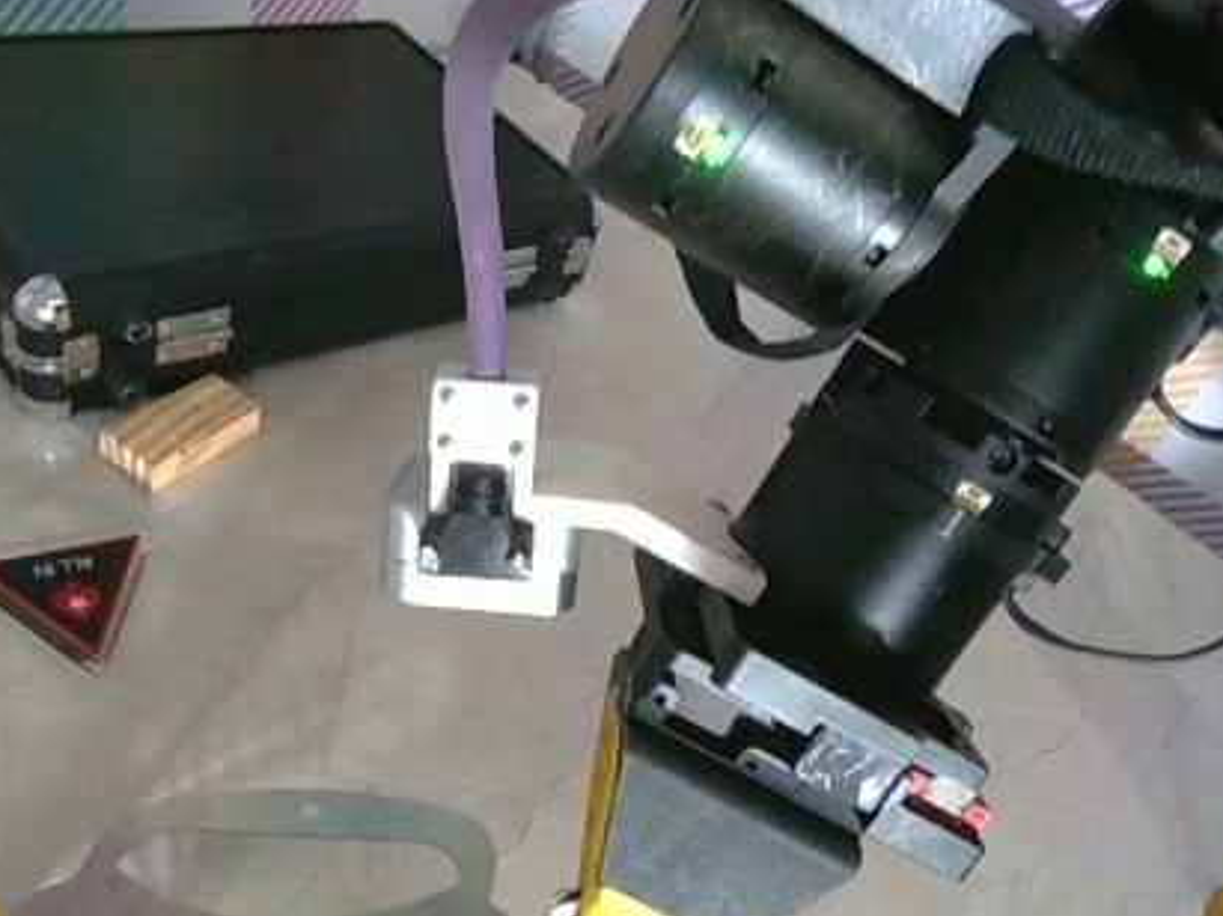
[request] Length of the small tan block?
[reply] About 6.1 centimetres, I think.
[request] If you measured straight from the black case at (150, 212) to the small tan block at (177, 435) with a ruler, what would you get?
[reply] ~9.3 centimetres
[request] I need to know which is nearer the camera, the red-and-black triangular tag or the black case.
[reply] Going with the red-and-black triangular tag.
